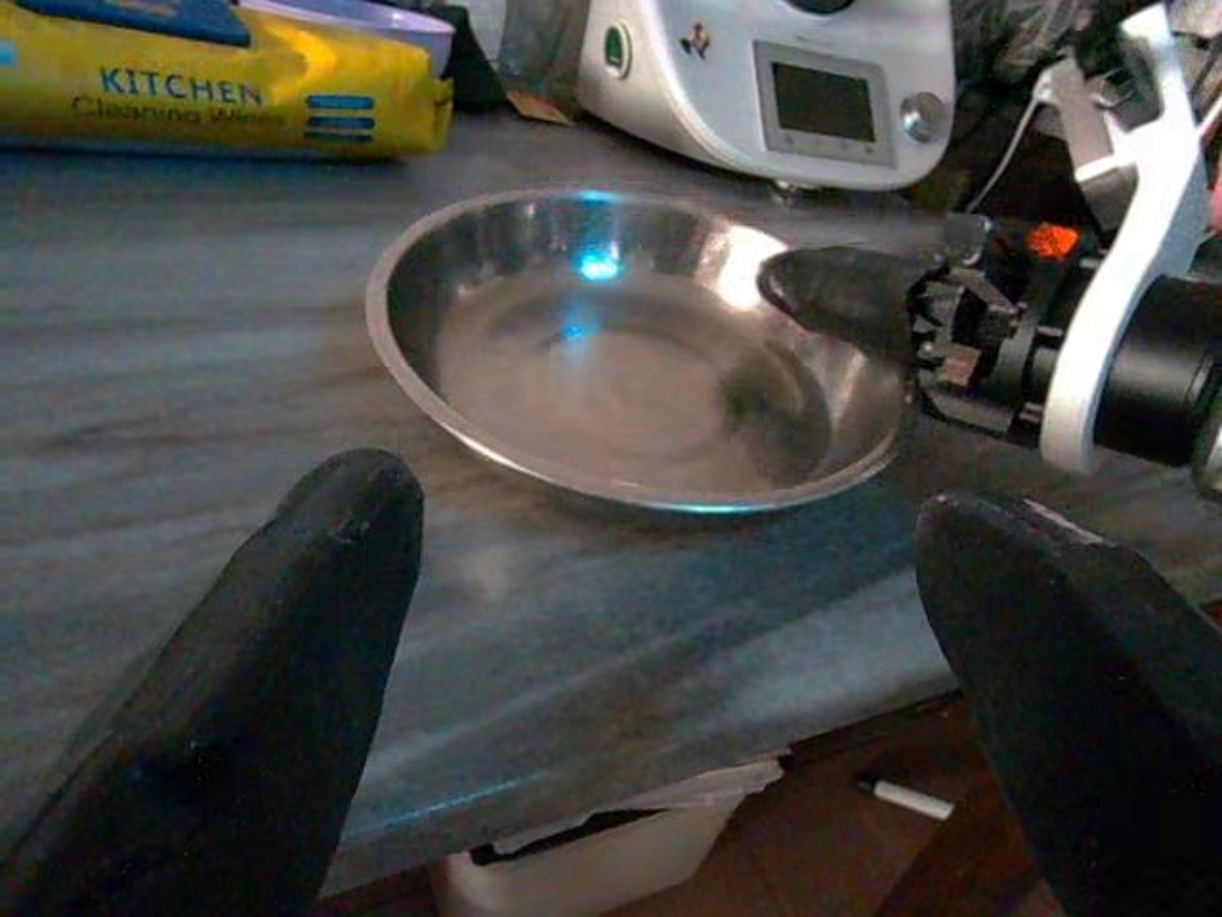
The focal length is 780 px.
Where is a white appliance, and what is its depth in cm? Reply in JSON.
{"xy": [783, 90], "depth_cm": 52.8}
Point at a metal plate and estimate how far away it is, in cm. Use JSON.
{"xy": [587, 335], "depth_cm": 28.8}
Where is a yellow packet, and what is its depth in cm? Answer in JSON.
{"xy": [316, 90], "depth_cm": 37.2}
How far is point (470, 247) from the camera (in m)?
0.29
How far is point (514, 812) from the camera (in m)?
0.15
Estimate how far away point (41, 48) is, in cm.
30.9
